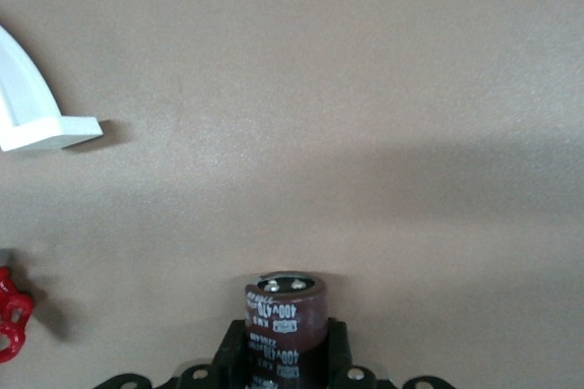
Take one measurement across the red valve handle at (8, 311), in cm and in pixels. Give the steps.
Actual size ≈ 3.9 cm
Edges: (8, 269), (8, 360)
Size in the image = 360 - 269 = 91 px
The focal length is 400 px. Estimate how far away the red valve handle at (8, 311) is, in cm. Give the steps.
Distance = focal length · actual size / size in the image = 400 · 3.9 / 91 = 17.1 cm
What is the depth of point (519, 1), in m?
0.14
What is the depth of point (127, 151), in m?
0.16
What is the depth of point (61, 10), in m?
0.16
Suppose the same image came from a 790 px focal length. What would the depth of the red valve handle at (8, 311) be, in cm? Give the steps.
Distance = focal length · actual size / size in the image = 790 · 3.9 / 91 = 33.9 cm
